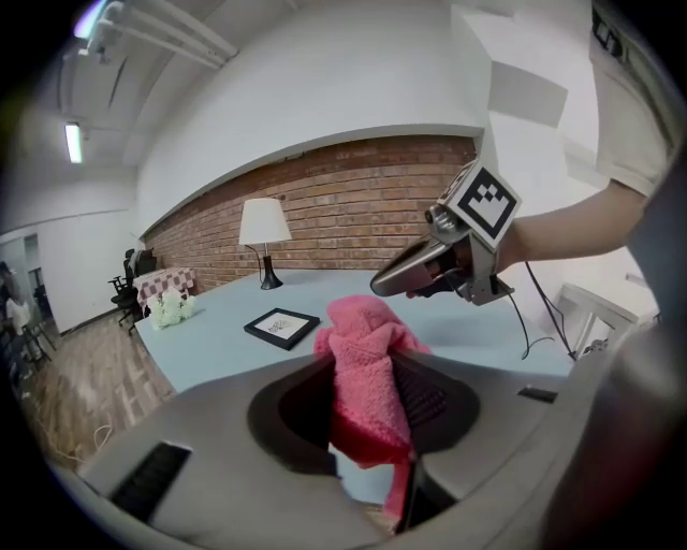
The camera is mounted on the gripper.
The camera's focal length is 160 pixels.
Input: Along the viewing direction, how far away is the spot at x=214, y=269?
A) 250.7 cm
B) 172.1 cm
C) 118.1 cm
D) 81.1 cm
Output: C)
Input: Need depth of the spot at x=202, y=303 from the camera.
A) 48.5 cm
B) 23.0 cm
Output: A)
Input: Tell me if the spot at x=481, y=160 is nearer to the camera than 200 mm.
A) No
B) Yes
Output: B)
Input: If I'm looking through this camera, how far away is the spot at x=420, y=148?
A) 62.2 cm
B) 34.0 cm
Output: A)
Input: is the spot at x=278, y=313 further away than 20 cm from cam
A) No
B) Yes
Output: B)
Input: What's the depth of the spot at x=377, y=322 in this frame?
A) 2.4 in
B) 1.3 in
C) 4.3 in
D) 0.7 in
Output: C)
